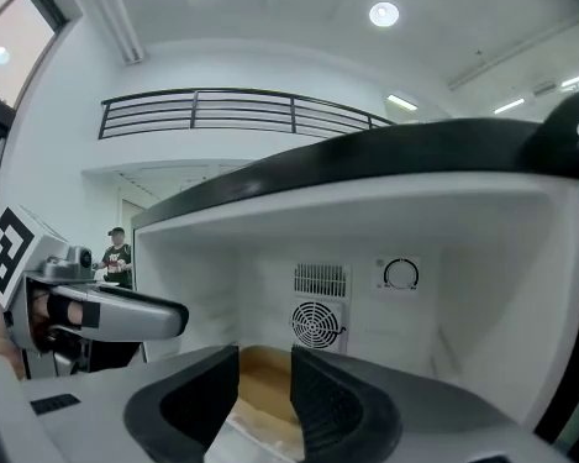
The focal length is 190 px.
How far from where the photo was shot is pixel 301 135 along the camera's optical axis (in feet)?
9.064

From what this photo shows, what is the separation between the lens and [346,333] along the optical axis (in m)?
0.258

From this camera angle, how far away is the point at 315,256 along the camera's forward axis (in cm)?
29.9

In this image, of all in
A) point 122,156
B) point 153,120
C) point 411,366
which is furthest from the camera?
point 153,120

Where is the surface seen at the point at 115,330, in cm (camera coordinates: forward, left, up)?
(8.3, 11.8, -6.5)

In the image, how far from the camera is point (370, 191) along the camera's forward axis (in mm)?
70

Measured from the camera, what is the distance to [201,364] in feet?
0.222

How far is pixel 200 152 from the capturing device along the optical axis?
231.6 cm

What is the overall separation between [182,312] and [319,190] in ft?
0.432

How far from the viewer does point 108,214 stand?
8.097ft

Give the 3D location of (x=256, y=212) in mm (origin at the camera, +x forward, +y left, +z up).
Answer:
(100, 18, 10)

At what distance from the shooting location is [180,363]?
0.064 m

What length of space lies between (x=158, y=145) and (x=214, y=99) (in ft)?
3.845

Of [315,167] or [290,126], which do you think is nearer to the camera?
[315,167]

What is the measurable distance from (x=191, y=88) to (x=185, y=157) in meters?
1.366

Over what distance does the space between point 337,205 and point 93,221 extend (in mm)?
3731

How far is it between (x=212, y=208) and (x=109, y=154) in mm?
3308

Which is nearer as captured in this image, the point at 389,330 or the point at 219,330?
the point at 389,330

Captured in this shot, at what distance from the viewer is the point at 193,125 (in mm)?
2440

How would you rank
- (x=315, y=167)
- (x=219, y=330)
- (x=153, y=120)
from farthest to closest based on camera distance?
(x=153, y=120) → (x=219, y=330) → (x=315, y=167)

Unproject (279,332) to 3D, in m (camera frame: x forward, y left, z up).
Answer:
(0.319, 0.015, -0.191)

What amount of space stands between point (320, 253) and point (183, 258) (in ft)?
0.729

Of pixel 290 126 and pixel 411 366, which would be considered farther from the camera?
pixel 290 126
